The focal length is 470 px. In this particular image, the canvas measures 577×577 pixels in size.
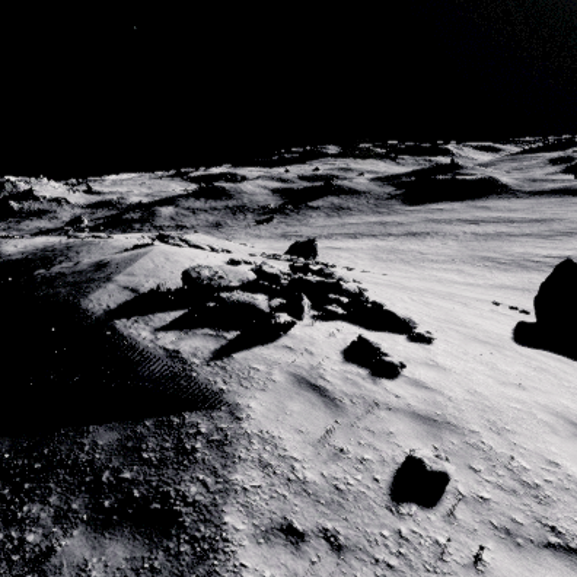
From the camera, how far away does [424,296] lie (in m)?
18.7

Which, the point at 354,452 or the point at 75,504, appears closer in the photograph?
the point at 75,504

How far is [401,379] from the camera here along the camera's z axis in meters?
8.15

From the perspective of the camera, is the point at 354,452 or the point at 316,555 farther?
the point at 354,452

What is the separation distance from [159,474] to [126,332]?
3.83 m

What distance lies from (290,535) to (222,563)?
2.32 ft

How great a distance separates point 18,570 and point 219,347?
431 cm

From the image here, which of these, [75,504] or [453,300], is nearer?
[75,504]

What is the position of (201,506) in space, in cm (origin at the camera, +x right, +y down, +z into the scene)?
(-90, 222, 497)

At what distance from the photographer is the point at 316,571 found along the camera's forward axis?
4370 millimetres

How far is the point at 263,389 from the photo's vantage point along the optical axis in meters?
7.04

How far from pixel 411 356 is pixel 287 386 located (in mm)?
3144

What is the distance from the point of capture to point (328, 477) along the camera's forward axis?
5.49 meters

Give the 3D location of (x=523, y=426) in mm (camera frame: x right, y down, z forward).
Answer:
(3504, 2035, 7311)

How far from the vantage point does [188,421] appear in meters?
6.39

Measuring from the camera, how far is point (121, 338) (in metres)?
8.59

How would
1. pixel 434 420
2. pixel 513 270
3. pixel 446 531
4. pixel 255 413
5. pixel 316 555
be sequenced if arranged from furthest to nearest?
1. pixel 513 270
2. pixel 434 420
3. pixel 255 413
4. pixel 446 531
5. pixel 316 555

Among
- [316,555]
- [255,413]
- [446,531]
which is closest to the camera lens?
[316,555]

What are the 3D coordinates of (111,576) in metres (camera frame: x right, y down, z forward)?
(-1.59, 2.55, 4.35)

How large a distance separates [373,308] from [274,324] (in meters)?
2.73

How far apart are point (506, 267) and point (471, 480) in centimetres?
4645

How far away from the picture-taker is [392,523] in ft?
16.4

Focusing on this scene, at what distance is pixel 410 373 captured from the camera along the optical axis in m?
8.43
